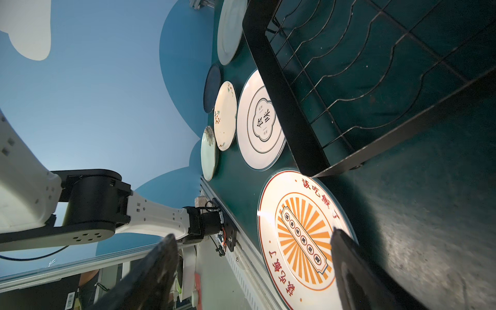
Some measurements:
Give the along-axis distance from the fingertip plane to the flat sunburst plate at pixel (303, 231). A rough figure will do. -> 12 cm.
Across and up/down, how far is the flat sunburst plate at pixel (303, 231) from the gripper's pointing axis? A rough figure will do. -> 8 cm to the right, then 15 cm down.
